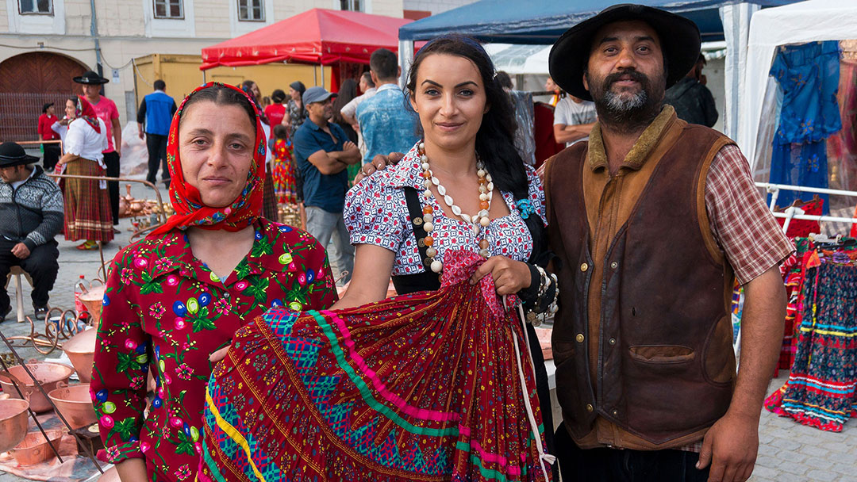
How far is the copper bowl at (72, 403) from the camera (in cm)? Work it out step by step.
Edge pixels: (68, 385), (77, 428)
Real size ≈ 24.8 cm
Apparent size = sqrt((77 - 68)^2 + (428 - 385)^2) = 44 px
Focal length ≈ 730 px
Distance from the camera = focal length * real size / apparent size = 730 * 24.8 / 44 = 411.5 cm
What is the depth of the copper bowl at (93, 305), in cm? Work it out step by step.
Edge pixels: (101, 284), (95, 327)
Real size ≈ 26.3 cm
Apparent size = sqrt((101 - 95)^2 + (327 - 284)^2) = 43 px
Distance from the camera = focal length * real size / apparent size = 730 * 26.3 / 43 = 446.5 cm
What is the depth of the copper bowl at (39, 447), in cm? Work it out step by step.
Edge pixels: (10, 451), (59, 447)
Real size ≈ 28.4 cm
Apparent size = sqrt((59 - 10)^2 + (451 - 447)^2) = 49 px
Distance from the camera = focal length * real size / apparent size = 730 * 28.4 / 49 = 423.1 cm
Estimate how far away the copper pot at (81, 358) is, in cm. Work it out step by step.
Edge pixels: (91, 327), (85, 382)
Real size ≈ 32.0 cm
Apparent size = sqrt((91 - 85)^2 + (382 - 327)^2) = 55 px
Distance from the camera = focal length * real size / apparent size = 730 * 32.0 / 55 = 424.7 cm
